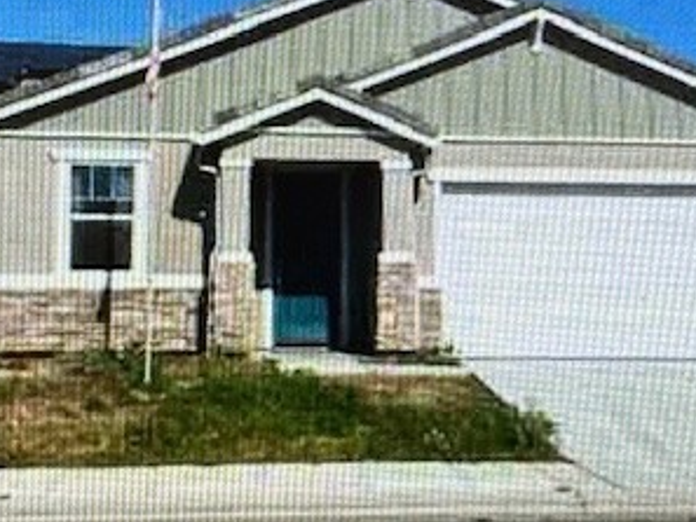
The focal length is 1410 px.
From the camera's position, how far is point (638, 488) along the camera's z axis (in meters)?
11.2

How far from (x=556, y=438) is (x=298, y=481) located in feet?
10.6

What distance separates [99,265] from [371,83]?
447cm

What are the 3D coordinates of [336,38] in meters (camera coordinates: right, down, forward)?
(-0.17, -3.32, 20.98)

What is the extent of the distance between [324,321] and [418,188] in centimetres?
232

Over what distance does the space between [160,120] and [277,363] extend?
476 cm

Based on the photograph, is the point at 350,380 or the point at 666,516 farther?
the point at 350,380

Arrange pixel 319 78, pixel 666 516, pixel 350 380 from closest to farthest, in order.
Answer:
1. pixel 666 516
2. pixel 350 380
3. pixel 319 78

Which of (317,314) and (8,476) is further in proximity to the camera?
(317,314)

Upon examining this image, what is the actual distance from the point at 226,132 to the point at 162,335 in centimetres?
297

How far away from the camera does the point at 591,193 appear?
19.5 metres

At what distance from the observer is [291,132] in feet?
59.9

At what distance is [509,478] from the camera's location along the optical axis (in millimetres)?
11514

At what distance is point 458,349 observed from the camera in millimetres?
18884

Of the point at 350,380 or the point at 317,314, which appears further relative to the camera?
the point at 317,314

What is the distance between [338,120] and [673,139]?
4.94 metres

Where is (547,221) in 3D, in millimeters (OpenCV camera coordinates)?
(2732, -549, 19390)

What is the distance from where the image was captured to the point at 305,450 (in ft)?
41.1

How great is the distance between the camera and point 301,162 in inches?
729

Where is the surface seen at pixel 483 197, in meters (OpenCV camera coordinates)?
(1.86, -0.87, 19.29)

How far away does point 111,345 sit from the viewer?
1886 centimetres

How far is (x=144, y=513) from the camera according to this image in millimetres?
10022

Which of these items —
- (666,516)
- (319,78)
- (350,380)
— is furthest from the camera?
(319,78)
